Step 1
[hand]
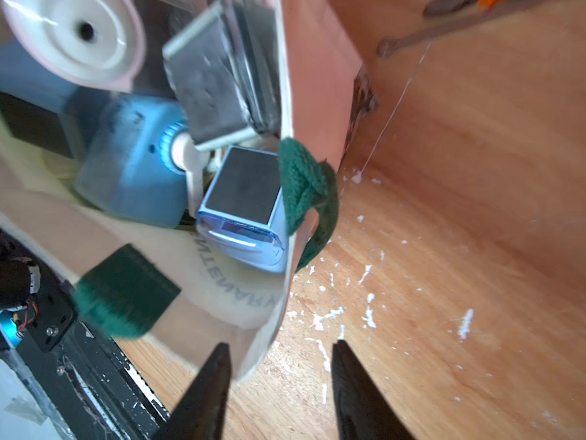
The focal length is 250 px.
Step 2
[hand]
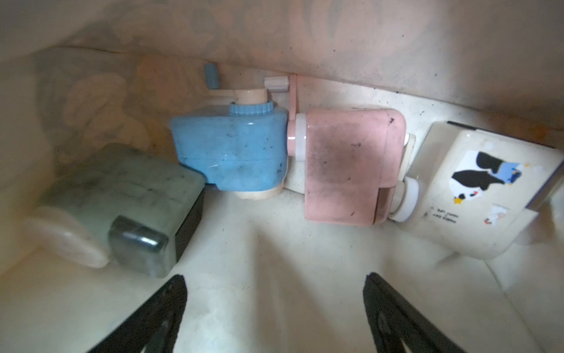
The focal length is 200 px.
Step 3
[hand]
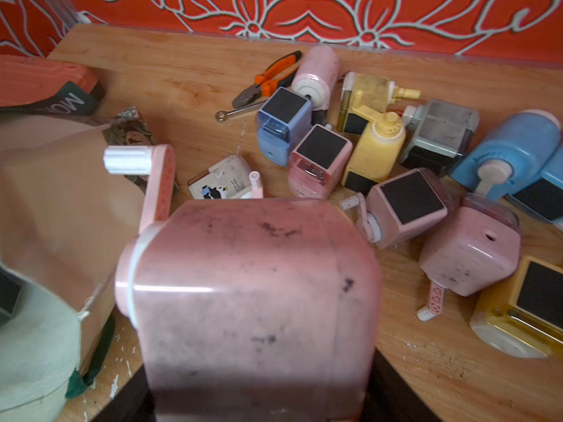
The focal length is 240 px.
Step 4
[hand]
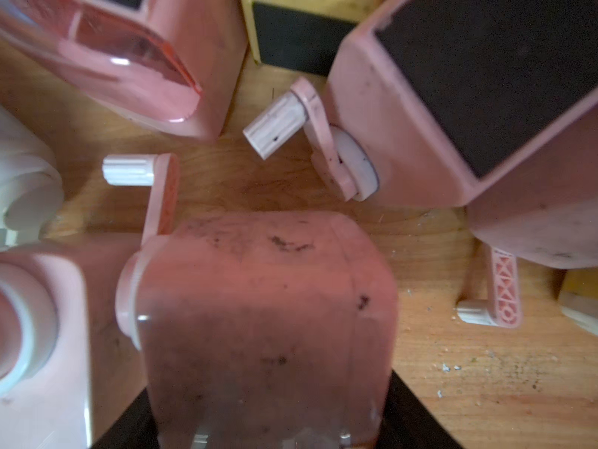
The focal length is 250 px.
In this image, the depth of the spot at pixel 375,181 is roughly eleven centimetres.
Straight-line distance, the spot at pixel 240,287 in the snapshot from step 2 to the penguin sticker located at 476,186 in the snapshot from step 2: eighteen centimetres.
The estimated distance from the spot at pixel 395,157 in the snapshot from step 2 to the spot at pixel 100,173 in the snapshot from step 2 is nineteen centimetres.
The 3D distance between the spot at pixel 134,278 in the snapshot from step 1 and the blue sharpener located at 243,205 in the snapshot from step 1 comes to seven centimetres.
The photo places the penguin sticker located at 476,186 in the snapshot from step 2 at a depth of thirteen centimetres.
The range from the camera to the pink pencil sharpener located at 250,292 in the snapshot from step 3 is five centimetres.
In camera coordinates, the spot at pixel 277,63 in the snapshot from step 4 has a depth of thirteen centimetres.
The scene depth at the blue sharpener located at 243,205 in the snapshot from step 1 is fourteen centimetres.
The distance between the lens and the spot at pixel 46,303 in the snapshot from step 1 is thirty-four centimetres.
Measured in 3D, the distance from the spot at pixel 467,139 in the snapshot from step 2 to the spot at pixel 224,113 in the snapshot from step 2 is sixteen centimetres.
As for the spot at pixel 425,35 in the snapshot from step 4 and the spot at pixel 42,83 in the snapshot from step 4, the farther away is the spot at pixel 42,83 in the snapshot from step 4.
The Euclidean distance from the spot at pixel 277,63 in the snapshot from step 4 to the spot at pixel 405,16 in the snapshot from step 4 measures eight centimetres.
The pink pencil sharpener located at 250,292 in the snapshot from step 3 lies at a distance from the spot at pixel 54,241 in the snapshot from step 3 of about twenty centimetres.
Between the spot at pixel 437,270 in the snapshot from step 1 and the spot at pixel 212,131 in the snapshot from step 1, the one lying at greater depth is the spot at pixel 437,270 in the snapshot from step 1.
